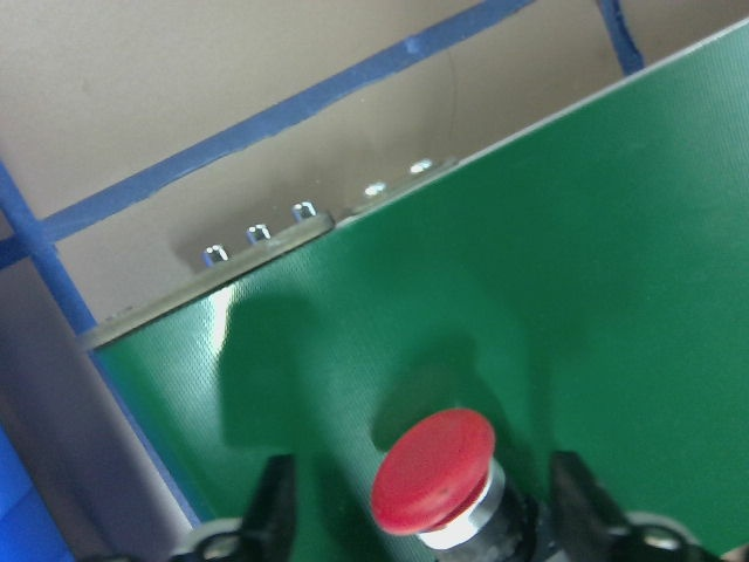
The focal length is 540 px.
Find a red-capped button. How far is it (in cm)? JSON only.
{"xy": [433, 473], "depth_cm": 15.0}
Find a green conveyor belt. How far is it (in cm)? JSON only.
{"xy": [555, 289], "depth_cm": 16.1}
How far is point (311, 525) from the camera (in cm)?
16.6
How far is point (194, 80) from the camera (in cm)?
20.9
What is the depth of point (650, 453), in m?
0.17
